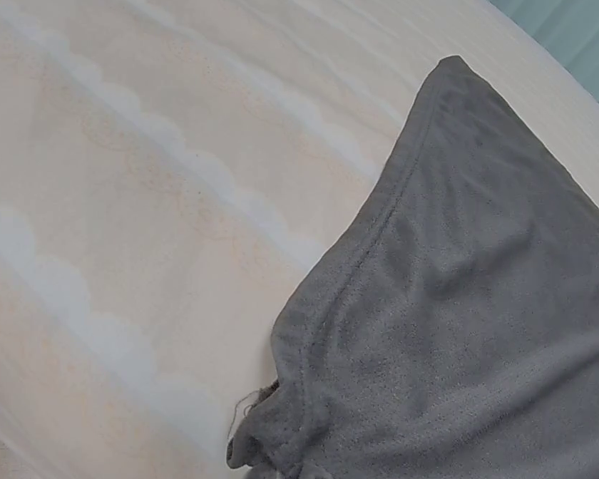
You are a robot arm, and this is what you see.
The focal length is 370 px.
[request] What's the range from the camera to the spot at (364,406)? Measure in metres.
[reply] About 0.120 m.
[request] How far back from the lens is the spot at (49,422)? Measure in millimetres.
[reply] About 99 mm.
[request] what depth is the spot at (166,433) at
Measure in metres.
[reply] About 0.100 m.
